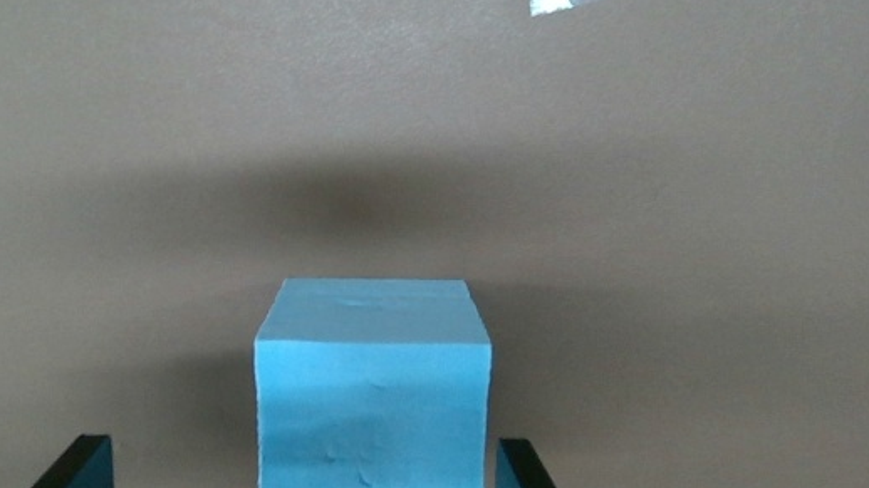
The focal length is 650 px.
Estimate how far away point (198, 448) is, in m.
0.238
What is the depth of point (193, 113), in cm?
21.5
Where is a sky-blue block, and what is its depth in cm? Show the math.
Pixel: (373, 366)
Edge pixels: (259, 413), (486, 416)
Span in pixels = √((486 − 259)² + (416 − 413)²) = 227 px
Actual span ≈ 5.6 cm
Depth = focal length × actual span ÷ span in pixels = 650 × 5.6 ÷ 227 = 16.0 cm
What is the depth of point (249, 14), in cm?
20.8
